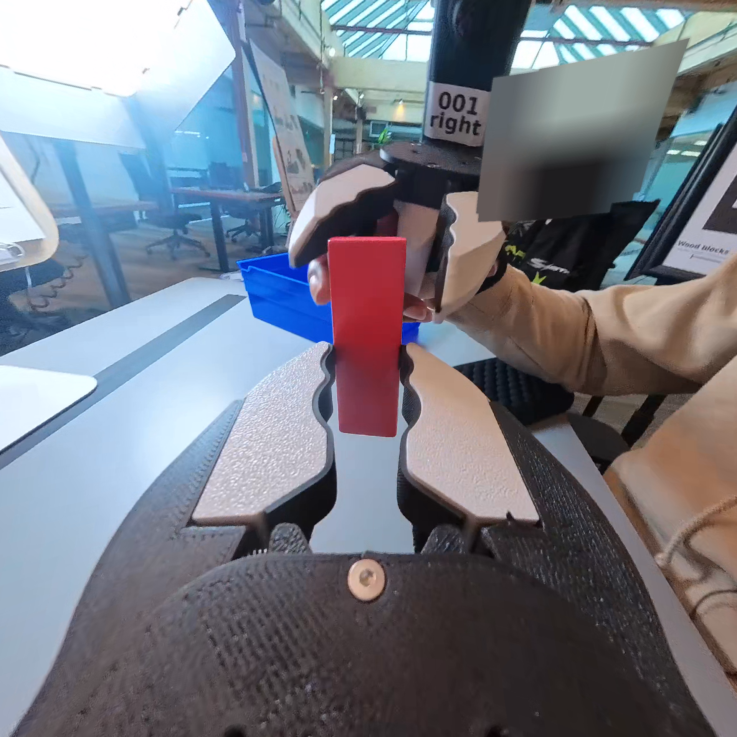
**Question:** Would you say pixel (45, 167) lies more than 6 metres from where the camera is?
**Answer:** No

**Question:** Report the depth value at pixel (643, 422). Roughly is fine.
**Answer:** 0.68 metres

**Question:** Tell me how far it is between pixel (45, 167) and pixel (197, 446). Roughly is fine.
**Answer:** 4.47 metres

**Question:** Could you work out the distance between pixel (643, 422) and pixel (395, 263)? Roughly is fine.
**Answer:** 0.83 metres

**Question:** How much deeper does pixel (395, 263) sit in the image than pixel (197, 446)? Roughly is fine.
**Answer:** 0.04 metres

